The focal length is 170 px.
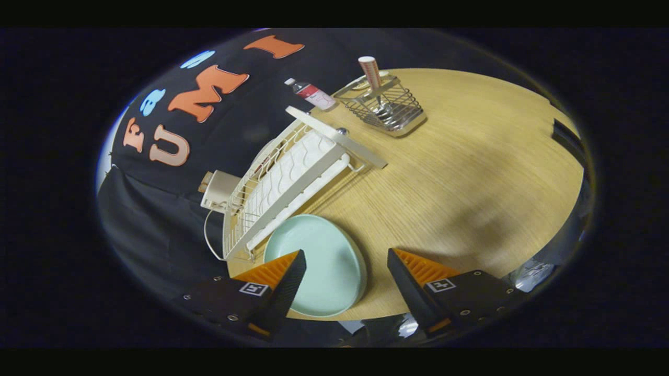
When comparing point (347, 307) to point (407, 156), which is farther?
point (407, 156)

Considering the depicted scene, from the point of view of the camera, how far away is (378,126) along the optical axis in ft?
0.754

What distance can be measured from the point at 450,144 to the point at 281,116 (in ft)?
2.176

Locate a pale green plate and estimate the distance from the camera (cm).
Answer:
[324, 266], 20.9 cm

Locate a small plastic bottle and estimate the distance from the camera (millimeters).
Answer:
(312, 94), 391 millimeters

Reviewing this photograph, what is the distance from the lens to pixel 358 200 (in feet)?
0.739

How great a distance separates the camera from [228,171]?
749mm

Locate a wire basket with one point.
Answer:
(387, 107)

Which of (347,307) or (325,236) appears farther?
(325,236)

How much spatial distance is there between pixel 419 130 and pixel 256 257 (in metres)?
0.443

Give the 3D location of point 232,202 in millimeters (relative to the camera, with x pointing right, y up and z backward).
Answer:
(-335, -29, -466)

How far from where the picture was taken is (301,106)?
60.4cm

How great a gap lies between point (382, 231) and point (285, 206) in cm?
12.5

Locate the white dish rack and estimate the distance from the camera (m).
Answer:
(285,180), 0.378 m

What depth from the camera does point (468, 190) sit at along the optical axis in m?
0.135

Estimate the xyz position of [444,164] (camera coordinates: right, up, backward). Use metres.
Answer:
(0.118, 0.039, -0.163)

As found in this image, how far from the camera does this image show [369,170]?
0.771ft

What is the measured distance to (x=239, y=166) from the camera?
750mm

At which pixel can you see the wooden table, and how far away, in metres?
(470, 172), 0.138 metres

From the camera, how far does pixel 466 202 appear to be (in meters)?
0.133

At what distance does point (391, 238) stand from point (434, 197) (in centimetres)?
6.8

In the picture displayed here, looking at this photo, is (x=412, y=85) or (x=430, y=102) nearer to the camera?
(x=430, y=102)

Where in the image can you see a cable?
(205, 227)
